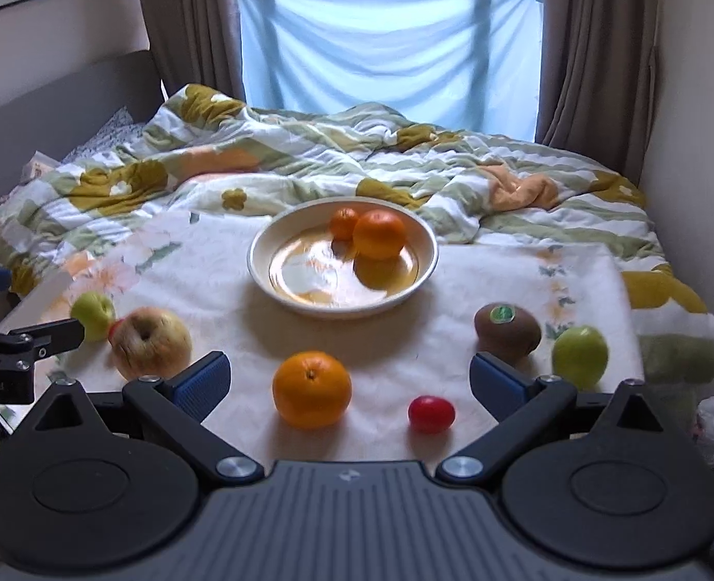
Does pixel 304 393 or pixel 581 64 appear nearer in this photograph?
pixel 304 393

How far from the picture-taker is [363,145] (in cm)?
110.4

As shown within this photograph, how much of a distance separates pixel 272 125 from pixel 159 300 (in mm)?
782

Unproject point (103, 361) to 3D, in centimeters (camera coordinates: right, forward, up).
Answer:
(-24.8, 31.5, -7.4)

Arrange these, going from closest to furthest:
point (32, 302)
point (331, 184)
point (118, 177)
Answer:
point (32, 302) < point (331, 184) < point (118, 177)

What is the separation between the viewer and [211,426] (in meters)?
0.272

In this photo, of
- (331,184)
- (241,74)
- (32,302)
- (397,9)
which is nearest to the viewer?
(32,302)

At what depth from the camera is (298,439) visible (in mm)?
266

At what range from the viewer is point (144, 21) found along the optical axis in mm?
1225

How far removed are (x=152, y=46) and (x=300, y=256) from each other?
1637 mm

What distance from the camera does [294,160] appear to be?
100.1cm

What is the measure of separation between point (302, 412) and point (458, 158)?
946mm

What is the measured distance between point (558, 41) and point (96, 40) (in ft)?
5.944

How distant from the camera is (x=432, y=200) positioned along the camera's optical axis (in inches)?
30.24

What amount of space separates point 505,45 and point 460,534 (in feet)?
5.232

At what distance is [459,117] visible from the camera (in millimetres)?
1421

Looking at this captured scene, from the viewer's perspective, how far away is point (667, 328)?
0.433 meters

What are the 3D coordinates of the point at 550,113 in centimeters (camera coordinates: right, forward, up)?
(72.5, 118.9, 64.3)

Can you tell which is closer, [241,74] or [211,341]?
[211,341]

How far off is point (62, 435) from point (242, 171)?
102.9cm

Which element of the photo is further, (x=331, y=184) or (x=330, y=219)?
(x=331, y=184)

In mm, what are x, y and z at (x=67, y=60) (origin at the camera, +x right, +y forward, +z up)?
(-1135, 976, 878)

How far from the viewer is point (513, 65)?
1.226 meters
